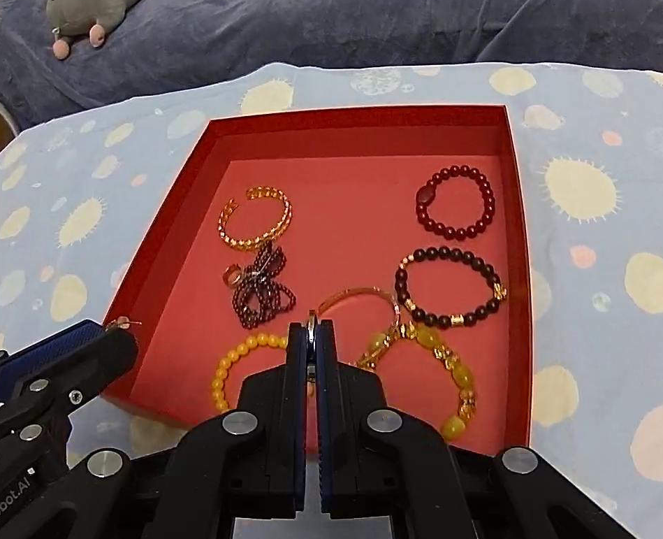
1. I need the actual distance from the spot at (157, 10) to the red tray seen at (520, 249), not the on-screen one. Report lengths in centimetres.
102.5 centimeters
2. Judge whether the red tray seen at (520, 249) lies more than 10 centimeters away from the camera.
yep
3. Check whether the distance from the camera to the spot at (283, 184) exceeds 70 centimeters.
nope
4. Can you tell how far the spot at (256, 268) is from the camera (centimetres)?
29.3 centimeters
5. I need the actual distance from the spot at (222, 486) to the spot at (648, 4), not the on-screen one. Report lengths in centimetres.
98.3 centimeters
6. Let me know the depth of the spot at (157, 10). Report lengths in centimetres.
85.5 centimeters
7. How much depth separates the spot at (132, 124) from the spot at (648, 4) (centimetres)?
8.8 centimeters
